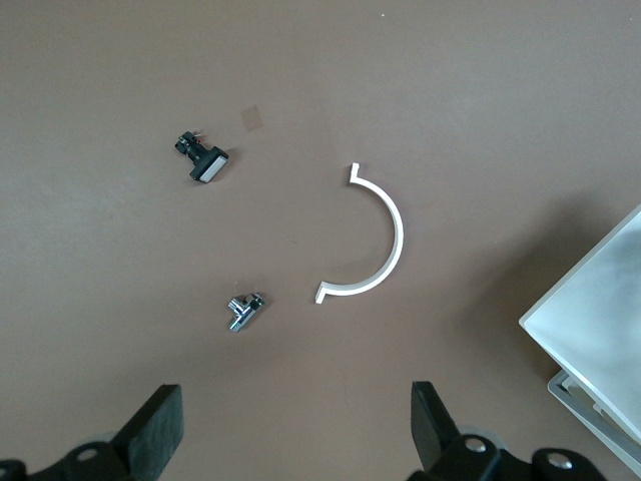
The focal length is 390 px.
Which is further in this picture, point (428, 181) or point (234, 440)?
point (234, 440)

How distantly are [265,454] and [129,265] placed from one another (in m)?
0.340

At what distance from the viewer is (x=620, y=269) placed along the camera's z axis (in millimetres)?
428

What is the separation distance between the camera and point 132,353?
0.551m

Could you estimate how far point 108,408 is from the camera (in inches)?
22.10

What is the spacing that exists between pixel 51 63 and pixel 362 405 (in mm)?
624

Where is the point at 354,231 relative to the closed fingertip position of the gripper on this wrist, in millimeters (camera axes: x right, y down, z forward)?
(52, -80, 367)

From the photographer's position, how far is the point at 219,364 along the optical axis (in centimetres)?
55.5

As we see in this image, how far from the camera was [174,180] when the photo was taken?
51.8cm

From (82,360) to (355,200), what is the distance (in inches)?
17.66

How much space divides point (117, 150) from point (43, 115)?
10.4 centimetres

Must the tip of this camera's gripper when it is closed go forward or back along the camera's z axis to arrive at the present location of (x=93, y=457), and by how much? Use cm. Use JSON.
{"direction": "back", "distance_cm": 6.3}

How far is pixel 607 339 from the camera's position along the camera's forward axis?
0.434 m

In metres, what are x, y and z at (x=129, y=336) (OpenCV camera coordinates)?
(-0.275, 0.129, 0.547)

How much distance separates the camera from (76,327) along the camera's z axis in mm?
544

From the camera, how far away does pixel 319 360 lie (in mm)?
556

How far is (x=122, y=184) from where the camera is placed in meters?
0.518

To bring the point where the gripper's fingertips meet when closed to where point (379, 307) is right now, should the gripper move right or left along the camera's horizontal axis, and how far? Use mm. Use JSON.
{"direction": "right", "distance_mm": 88}

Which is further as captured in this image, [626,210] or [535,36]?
[626,210]

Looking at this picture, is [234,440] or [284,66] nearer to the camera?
[284,66]

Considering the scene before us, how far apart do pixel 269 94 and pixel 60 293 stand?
0.398m

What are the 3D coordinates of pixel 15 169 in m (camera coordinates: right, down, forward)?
(-0.411, -0.100, 0.513)

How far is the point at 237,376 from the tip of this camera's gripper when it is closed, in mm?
429

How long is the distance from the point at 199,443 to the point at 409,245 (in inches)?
16.63

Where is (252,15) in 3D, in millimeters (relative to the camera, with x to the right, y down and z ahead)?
(-90, -292, 491)
